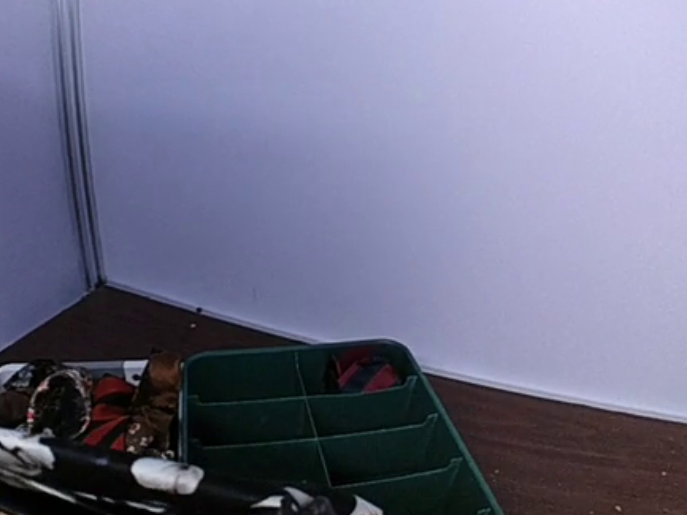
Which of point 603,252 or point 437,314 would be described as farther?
point 437,314

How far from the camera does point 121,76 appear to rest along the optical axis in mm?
706

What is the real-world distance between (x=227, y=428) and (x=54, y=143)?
53.3cm

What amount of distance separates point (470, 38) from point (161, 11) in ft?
1.35

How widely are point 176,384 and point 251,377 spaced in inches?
3.81

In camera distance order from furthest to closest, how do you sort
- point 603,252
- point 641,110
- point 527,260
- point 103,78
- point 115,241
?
point 115,241, point 103,78, point 527,260, point 603,252, point 641,110

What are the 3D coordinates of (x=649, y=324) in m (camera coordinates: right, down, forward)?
(0.369, 0.082, 0.575)

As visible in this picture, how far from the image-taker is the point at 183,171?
729 millimetres

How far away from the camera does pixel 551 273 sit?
0.60 m

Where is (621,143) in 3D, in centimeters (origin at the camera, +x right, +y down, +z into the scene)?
(30.2, -11.8, 52.1)

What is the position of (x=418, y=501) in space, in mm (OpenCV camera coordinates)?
(67, 209, 428)

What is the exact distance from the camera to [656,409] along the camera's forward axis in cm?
59.7

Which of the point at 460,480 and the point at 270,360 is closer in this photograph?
the point at 460,480

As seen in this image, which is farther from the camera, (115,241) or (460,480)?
(115,241)

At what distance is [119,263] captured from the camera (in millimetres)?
842

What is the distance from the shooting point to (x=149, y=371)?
1.550 ft

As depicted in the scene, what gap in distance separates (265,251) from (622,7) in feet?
1.77

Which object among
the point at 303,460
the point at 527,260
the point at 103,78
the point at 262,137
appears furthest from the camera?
the point at 103,78

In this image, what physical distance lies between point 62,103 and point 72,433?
551 millimetres

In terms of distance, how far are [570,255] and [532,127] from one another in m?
0.15

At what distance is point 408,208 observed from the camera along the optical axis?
0.64 m

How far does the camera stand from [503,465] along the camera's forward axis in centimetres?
52.6

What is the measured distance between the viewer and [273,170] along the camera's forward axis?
0.68 metres
